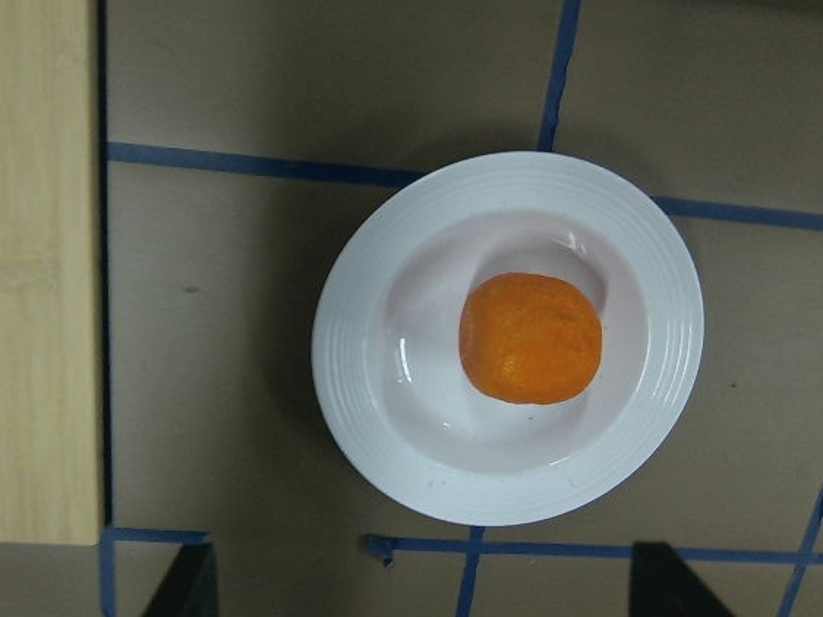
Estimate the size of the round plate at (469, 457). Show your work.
Actual span ≈ 22.8 cm
Opposite edges: (314, 338), (702, 338)
Span in the image = 702 - 314 = 388 px
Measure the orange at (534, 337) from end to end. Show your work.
Actual span ≈ 7.6 cm
Opposite edges: (459, 337), (601, 337)
Span in the image = 601 - 459 = 142 px
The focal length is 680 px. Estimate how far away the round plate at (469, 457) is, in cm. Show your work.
Depth = focal length × actual span / span in the image = 680 × 22.8 / 388 = 40.0 cm
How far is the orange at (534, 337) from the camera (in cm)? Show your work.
Depth = focal length × actual span / span in the image = 680 × 7.6 / 142 = 36.4 cm
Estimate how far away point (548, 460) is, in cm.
43.1
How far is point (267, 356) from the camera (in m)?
0.413
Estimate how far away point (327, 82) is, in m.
0.367
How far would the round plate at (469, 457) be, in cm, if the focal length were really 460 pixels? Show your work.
Depth = focal length × actual span / span in the image = 460 × 22.8 / 388 = 27.0 cm
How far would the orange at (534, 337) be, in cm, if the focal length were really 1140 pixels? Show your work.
Depth = focal length × actual span / span in the image = 1140 × 7.6 / 142 = 61.0 cm
